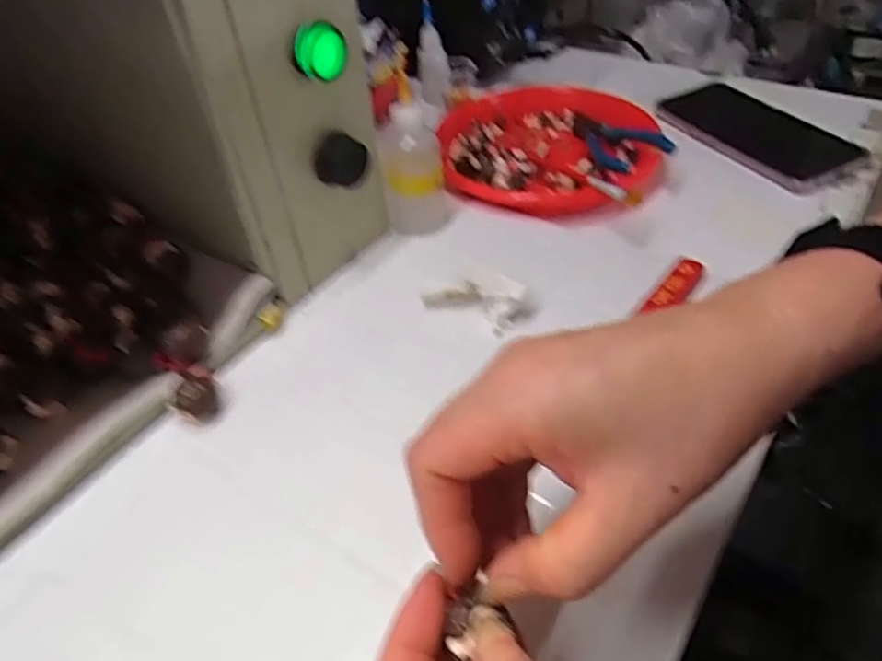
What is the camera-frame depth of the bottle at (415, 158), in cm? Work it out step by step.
Edge pixels: (403, 102), (424, 233)
Real size parallel to the image plane ≈ 9.1 cm
Size in the image = √((424 − 403)² + (233 − 102)²) = 133 px
Focal length ≈ 650 px
Distance from the camera = focal length × real size ÷ size in the image = 650 × 9.1 ÷ 133 = 44.5 cm
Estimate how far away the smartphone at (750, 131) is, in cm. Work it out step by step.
Edge pixels: (669, 97), (847, 178)
Real size parallel to the image plane ≈ 16.4 cm
Size in the image = √((847 − 669)² + (178 − 97)²) = 196 px
Distance from the camera = focal length × real size ÷ size in the image = 650 × 16.4 ÷ 196 = 54.4 cm
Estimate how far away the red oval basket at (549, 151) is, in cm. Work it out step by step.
Edge pixels: (440, 145), (674, 145)
Real size parallel to the image plane ≈ 18.8 cm
Size in the image = 674 − 440 = 234 px
Distance from the camera = focal length × real size ÷ size in the image = 650 × 18.8 ÷ 234 = 52.2 cm
